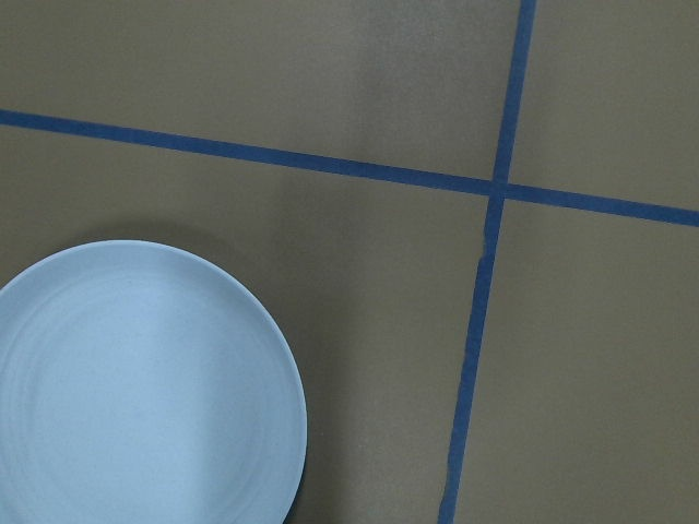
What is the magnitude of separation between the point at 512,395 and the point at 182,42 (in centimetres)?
31.7

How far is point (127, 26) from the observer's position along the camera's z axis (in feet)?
1.103

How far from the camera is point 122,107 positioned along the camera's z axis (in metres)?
0.336

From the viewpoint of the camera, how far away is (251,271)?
1.094 ft

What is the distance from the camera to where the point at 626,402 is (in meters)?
0.323

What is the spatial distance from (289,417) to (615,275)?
0.225m

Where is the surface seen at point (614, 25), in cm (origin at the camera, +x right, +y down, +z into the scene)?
(16.9, -15.1, 32.3)

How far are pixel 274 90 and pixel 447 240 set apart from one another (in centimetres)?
15.0

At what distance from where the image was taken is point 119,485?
1.074 feet

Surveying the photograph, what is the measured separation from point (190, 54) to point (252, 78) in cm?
4.5

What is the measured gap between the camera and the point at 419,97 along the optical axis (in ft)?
1.076

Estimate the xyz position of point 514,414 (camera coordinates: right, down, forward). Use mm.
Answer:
(106, 99, 325)

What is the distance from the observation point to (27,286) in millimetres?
313

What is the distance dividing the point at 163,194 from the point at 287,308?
0.112 m

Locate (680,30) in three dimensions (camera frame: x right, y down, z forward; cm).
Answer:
(21.1, -14.8, 32.1)

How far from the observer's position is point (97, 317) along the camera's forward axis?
32.7cm

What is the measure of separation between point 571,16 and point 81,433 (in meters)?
0.417

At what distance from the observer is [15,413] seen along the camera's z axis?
0.323m
